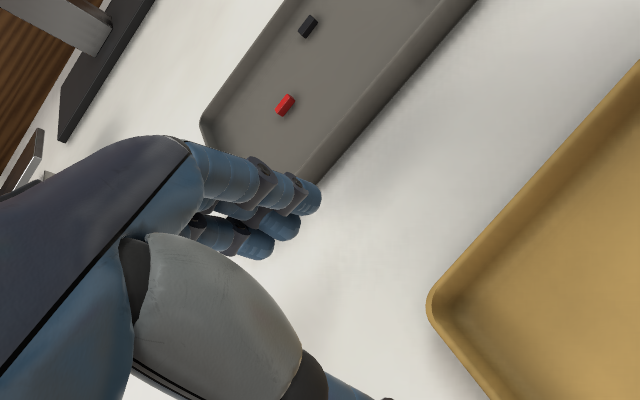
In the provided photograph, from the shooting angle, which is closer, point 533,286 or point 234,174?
point 234,174

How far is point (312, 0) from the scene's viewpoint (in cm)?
32.9

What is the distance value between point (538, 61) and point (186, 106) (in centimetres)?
32.4

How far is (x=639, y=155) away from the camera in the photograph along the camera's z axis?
0.149 meters

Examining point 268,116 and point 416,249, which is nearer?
point 416,249

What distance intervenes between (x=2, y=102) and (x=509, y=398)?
171.0cm

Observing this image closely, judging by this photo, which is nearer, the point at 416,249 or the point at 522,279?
the point at 522,279

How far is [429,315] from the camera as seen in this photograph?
0.526 feet

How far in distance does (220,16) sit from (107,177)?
1.334 feet

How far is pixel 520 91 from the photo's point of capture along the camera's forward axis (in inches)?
7.53

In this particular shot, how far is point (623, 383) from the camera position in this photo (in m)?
0.132

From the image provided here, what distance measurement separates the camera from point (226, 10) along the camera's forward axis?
44.4 cm

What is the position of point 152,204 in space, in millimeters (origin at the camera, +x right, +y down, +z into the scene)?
(-33, 1, 91)

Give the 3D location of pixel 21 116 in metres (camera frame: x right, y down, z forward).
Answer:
(-0.959, -0.268, 1.489)

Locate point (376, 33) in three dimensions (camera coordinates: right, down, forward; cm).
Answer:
(3.2, -9.6, 26.6)

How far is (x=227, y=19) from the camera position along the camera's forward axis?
43.5 cm

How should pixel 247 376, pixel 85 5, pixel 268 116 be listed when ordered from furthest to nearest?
pixel 85 5 > pixel 268 116 > pixel 247 376

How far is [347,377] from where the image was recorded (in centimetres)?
20.2

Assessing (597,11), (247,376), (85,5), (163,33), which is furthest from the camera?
(85,5)

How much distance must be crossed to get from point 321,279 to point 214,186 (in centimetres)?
11.5

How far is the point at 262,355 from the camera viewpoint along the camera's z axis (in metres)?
0.082

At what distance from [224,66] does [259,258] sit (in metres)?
0.262
